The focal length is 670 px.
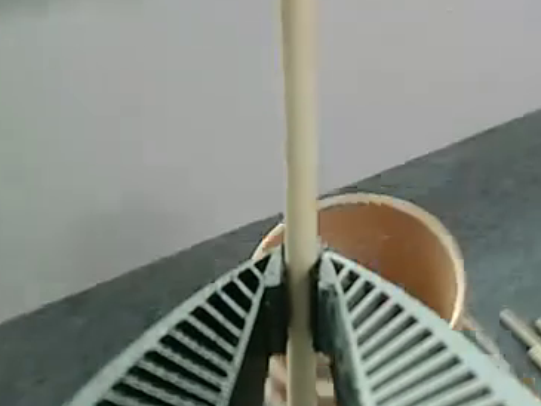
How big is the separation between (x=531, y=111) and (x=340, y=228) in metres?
0.349

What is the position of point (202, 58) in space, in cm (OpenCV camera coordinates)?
(-4.4, -9.3, 43.1)

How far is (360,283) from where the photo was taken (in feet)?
0.395

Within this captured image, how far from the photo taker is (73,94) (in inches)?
16.56

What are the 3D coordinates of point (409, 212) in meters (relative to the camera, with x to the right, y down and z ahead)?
(0.054, 0.004, 0.255)

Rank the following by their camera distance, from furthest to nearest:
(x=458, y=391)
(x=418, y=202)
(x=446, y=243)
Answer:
(x=418, y=202)
(x=446, y=243)
(x=458, y=391)

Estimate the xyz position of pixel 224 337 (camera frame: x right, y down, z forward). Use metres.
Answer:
(-0.007, 0.022, 0.112)

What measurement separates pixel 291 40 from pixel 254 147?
14.33 inches

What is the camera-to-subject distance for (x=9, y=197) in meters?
0.449

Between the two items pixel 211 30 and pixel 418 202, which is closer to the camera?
pixel 211 30

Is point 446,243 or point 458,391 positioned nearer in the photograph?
point 458,391

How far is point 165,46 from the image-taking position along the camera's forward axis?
1.376ft

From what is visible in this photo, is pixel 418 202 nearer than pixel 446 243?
No

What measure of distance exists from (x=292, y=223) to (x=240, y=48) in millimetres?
321

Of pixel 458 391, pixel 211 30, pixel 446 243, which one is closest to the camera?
pixel 458 391

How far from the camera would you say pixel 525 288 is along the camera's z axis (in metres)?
0.438

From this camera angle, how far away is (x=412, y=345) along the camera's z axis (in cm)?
10.3

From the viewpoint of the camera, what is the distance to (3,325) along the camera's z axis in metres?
0.516

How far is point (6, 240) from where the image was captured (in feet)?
1.528

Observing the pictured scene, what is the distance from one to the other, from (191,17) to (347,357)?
343 millimetres

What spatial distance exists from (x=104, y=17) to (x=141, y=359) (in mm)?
333

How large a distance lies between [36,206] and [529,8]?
0.379 metres

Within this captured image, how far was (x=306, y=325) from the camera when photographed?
0.137 meters
